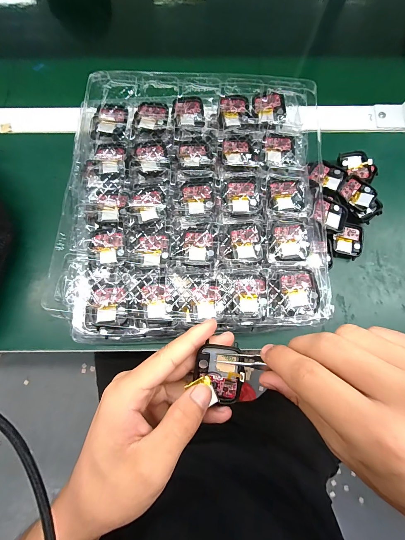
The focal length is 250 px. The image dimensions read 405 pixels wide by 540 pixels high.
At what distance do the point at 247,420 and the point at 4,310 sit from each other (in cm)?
36.9

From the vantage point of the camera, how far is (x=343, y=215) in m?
0.306

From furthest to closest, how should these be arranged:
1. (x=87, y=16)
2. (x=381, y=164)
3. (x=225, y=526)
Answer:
(x=87, y=16)
(x=381, y=164)
(x=225, y=526)

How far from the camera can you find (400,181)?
34.3 centimetres

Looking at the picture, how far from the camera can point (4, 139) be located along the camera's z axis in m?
0.364

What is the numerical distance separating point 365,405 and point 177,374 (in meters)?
0.124

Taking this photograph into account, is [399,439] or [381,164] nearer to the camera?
[399,439]

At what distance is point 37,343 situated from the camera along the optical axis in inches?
12.38

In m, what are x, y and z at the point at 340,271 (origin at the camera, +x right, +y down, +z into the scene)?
(0.177, 0.001, 0.327)

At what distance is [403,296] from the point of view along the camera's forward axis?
1.042 ft

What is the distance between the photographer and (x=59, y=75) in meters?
0.423

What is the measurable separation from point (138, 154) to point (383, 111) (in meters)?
0.354

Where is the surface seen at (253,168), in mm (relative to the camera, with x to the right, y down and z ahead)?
(57, -114, 286)

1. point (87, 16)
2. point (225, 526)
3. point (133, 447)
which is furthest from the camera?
point (87, 16)

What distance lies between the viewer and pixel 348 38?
1.067 m

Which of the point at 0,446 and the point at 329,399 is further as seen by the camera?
the point at 0,446

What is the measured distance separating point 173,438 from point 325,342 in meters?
0.111

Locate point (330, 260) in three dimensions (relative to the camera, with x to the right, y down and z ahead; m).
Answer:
(0.159, -0.012, 0.316)

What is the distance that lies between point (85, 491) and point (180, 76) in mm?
400

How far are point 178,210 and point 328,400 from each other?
21.5 centimetres

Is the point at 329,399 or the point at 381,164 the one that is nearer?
the point at 329,399

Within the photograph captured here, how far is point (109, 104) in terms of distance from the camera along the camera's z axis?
11.93 inches

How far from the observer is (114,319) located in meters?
0.254
